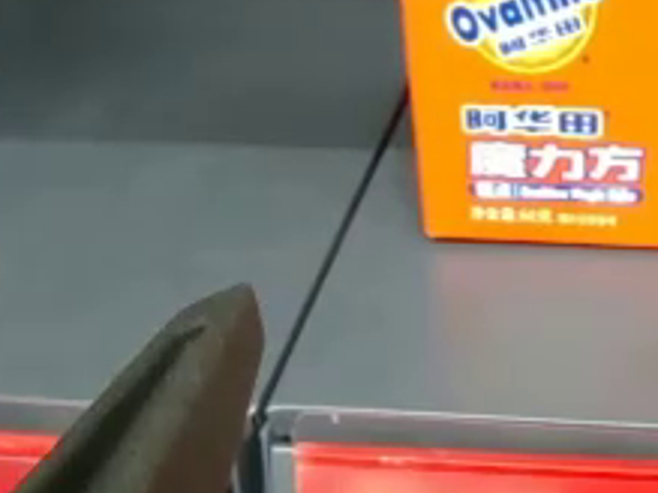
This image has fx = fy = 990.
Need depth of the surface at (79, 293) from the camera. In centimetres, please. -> 31.8cm
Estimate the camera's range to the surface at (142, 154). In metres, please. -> 0.391m
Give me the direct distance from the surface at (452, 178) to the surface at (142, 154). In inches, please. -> 5.3in
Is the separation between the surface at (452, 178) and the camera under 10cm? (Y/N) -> N
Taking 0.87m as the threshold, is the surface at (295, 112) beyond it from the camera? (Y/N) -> N
